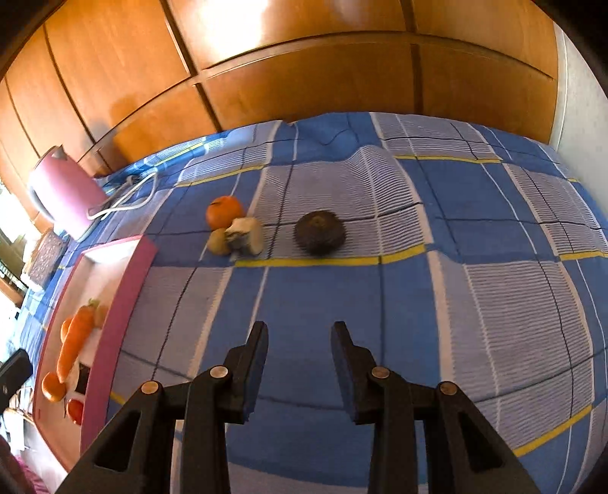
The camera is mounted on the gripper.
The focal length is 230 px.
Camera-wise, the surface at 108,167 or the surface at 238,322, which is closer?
The surface at 238,322

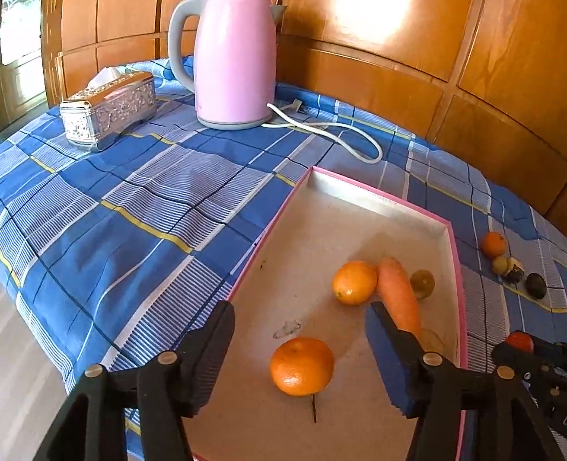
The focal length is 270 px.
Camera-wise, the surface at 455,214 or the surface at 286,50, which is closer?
The surface at 455,214

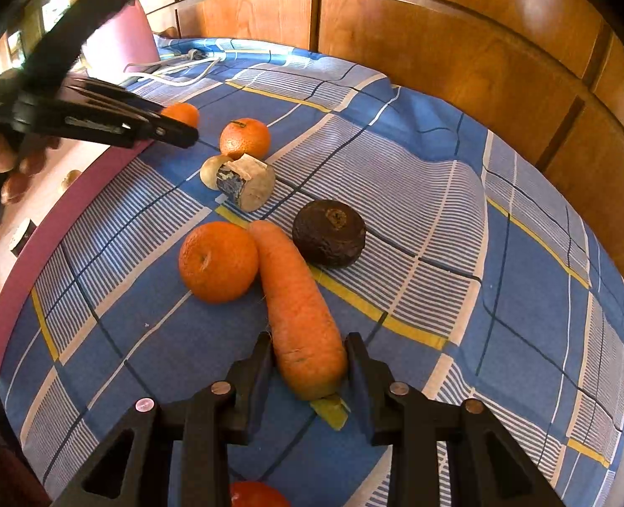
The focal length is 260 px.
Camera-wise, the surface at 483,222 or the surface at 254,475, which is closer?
The surface at 254,475

